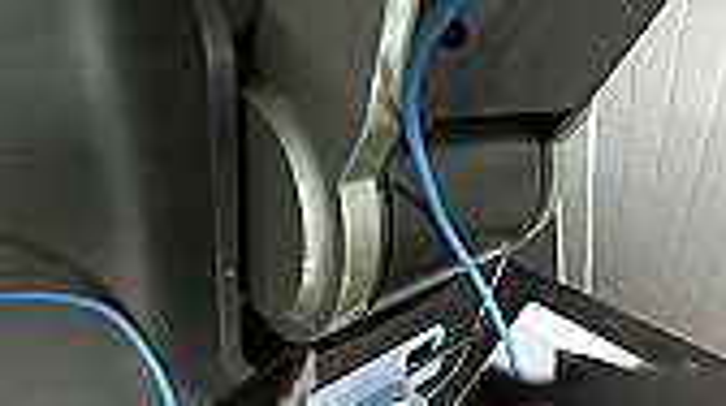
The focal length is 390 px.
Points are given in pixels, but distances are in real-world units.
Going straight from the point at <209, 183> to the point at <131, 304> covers 7 centimetres.
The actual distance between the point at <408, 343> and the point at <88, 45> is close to 29 centimetres.
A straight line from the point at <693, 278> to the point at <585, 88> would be 134 centimetres long.
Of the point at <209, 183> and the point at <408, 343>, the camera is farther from the point at <408, 343>.
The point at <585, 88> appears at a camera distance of 18 centimetres.
